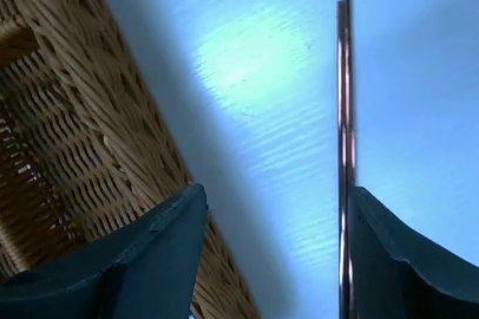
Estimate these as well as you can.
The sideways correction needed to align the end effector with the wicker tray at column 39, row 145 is 162 millimeters to the left.
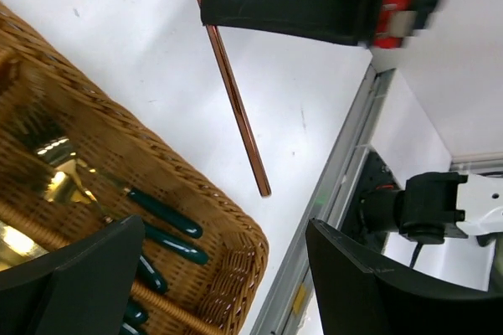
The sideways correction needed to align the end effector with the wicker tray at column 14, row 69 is 150 millimeters to the left.
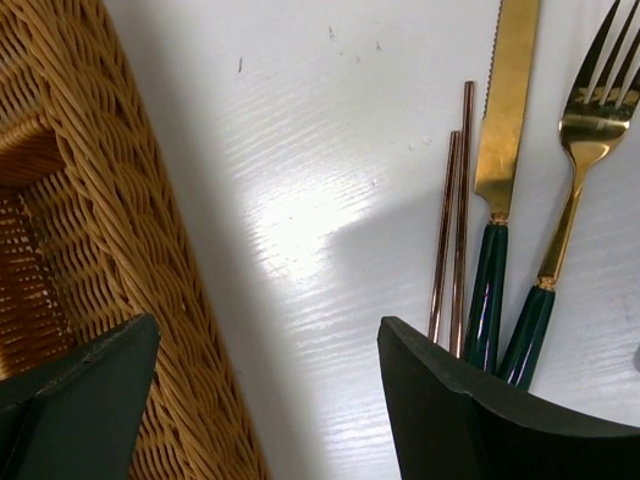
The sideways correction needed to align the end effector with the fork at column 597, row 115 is 128 millimeters to the right.
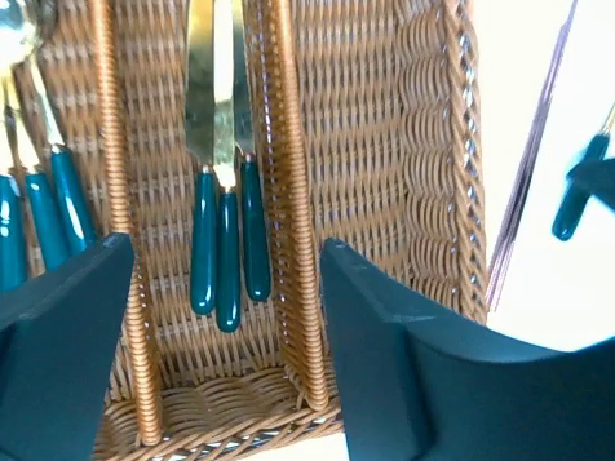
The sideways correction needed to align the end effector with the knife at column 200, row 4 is 18 millimeters to the left.
